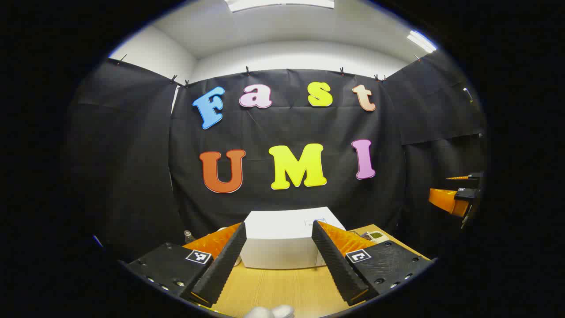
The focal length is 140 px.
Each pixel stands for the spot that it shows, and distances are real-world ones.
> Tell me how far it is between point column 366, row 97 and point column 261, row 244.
123.7 cm
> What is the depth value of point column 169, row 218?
63.4 cm
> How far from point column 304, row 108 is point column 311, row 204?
69.1 cm
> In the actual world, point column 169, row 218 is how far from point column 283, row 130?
99.8 cm
